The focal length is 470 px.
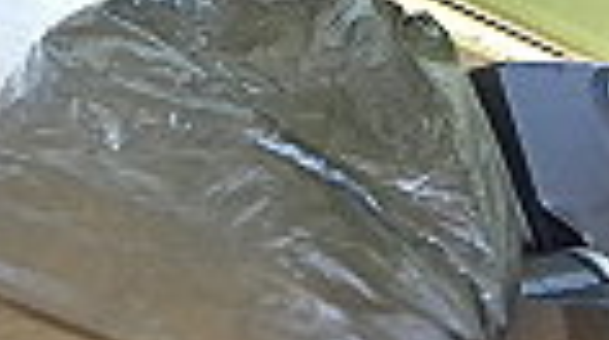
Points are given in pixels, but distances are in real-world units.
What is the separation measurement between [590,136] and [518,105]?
0.106 m

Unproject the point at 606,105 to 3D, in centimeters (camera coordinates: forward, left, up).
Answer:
(57.2, -38.8, 8.3)

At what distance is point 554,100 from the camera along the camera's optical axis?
1.819 ft

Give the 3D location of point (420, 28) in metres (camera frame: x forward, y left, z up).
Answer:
(0.226, -0.057, 0.069)

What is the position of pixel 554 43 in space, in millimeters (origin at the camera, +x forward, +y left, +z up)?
(909, -505, 256)

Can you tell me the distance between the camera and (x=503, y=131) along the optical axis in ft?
1.727

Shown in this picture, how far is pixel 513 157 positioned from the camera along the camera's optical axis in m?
0.509

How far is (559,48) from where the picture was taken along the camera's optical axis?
910mm

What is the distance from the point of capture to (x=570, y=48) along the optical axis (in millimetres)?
919

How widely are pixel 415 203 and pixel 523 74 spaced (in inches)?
19.02

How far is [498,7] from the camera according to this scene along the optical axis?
34.93 inches

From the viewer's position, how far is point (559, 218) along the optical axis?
477mm

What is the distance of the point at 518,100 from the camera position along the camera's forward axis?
53.7 centimetres

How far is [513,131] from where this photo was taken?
51.9 centimetres
